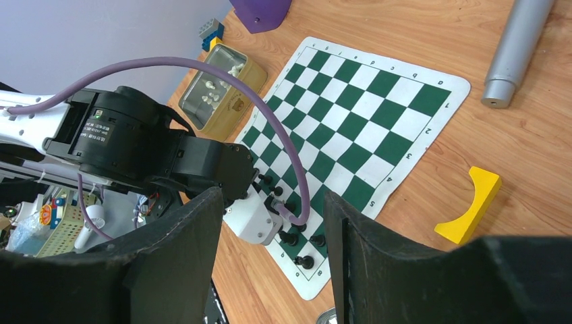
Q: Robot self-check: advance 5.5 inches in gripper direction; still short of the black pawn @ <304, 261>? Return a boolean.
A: False
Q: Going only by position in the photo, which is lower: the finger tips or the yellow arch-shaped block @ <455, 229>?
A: In the photo, the yellow arch-shaped block @ <455, 229> appears lower than the finger tips.
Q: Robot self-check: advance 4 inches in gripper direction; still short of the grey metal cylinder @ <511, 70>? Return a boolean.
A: True
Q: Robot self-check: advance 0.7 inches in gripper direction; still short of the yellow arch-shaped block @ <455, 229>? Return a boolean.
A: True
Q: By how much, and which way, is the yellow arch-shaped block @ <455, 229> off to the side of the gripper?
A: About 6.6 inches to the right.
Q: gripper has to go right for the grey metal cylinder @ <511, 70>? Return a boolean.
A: True
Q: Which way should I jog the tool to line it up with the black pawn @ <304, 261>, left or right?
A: That's right.
